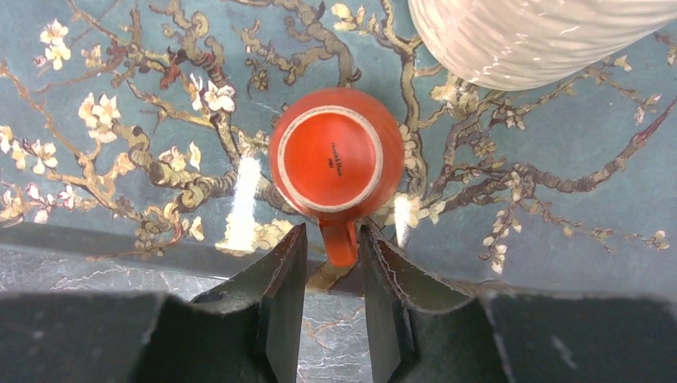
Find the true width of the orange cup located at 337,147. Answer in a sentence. The width of the orange cup located at 337,147 is 0.049 m.
